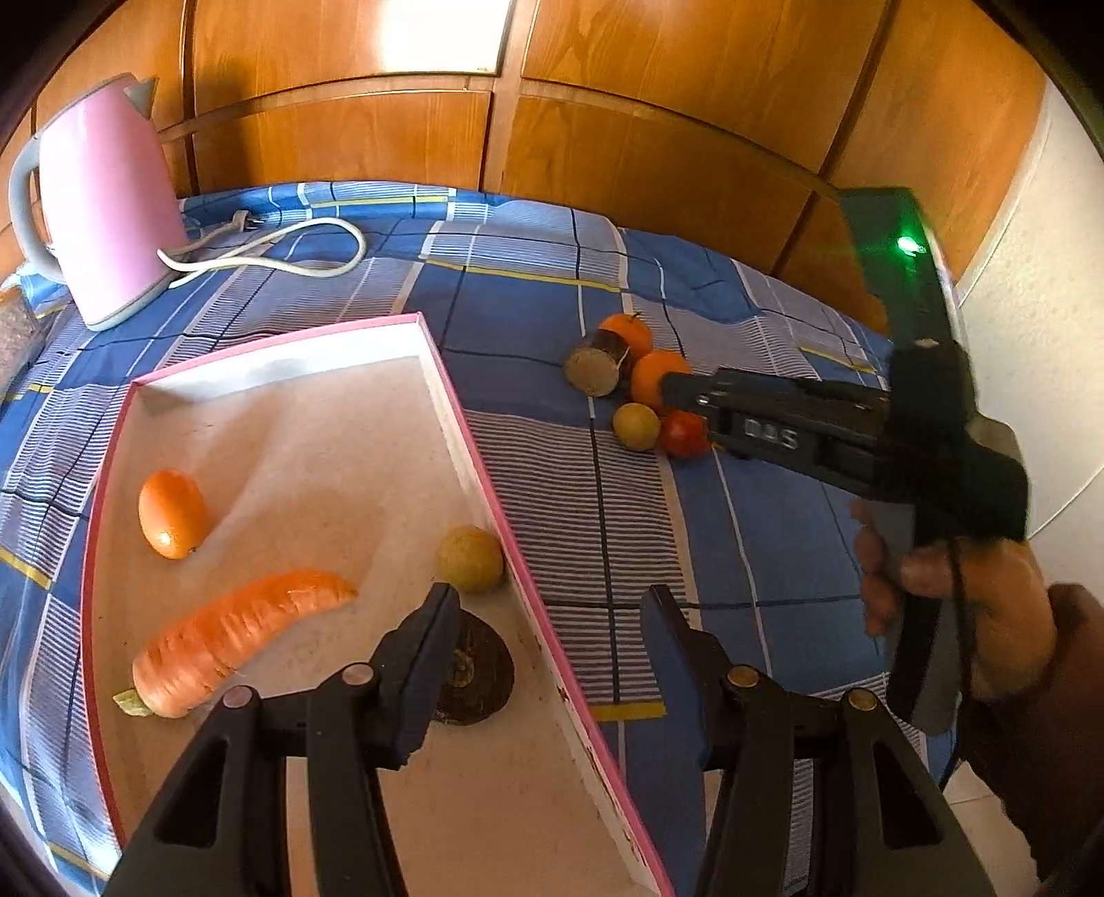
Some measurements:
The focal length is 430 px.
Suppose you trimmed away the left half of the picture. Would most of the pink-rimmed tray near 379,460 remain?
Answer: no
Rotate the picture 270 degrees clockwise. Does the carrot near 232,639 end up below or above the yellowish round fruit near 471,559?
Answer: below
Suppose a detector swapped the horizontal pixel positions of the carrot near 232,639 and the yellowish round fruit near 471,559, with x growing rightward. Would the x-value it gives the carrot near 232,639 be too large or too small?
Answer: too large
